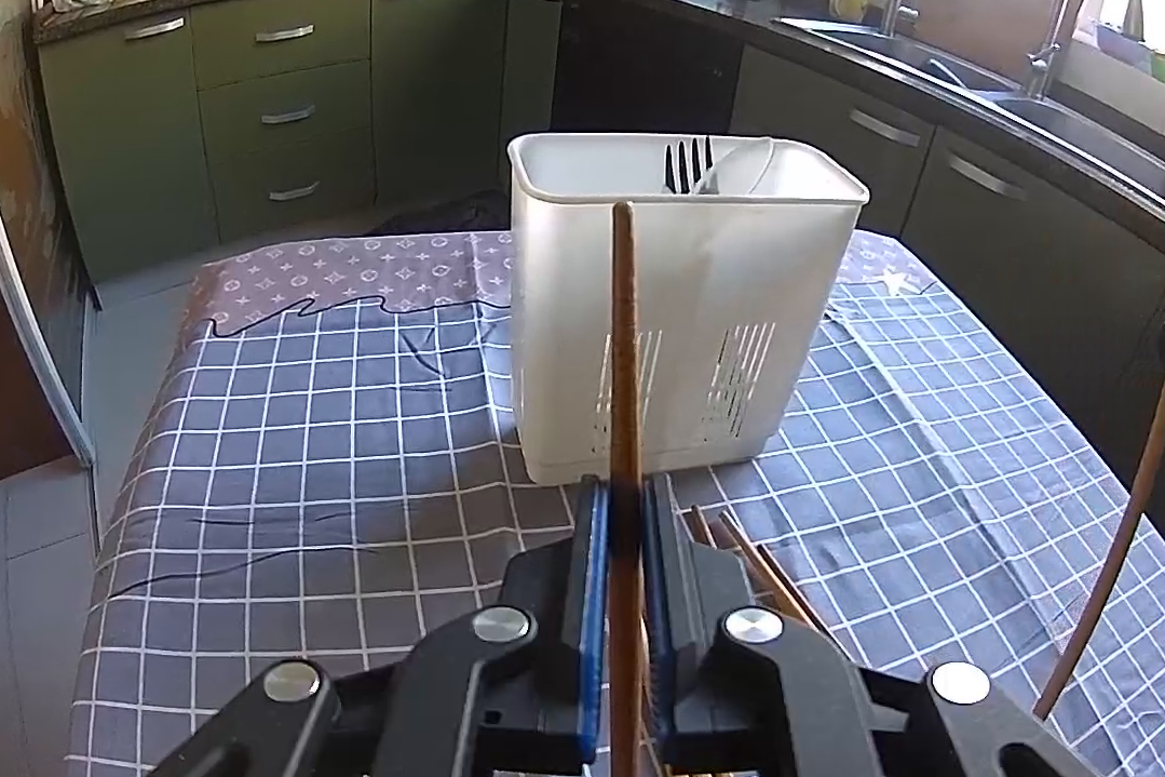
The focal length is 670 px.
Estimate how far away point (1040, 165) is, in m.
0.74
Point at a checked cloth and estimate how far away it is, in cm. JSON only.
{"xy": [325, 427], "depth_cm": 33.6}
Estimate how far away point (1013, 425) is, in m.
0.40
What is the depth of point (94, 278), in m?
1.38
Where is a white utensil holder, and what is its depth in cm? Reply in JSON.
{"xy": [692, 319], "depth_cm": 27.5}
